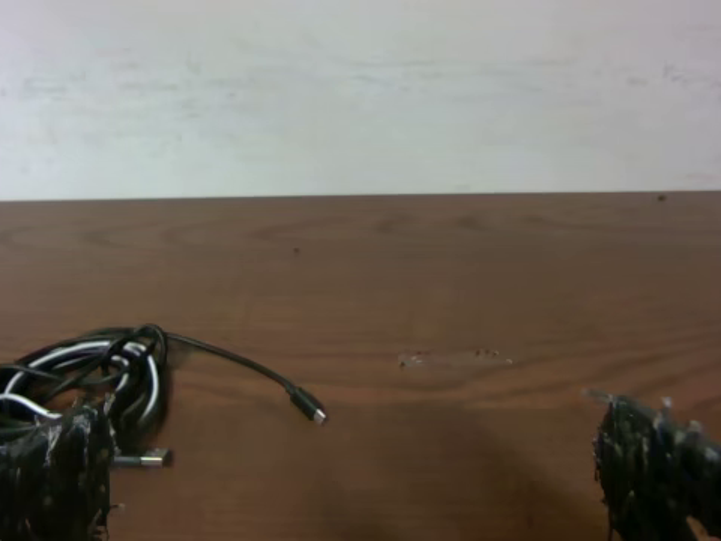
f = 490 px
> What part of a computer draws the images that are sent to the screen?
The graphics card, or GPU
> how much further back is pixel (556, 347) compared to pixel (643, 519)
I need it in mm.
280
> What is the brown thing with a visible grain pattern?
A wooden surface
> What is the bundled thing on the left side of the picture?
Coiled black and white cables
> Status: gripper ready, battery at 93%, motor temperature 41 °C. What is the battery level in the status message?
The battery level is 93%.
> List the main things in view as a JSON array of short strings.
["coiled cables", "cable connectors", "wooden surface", "pale wall or panel", "dark gripper fingers"]
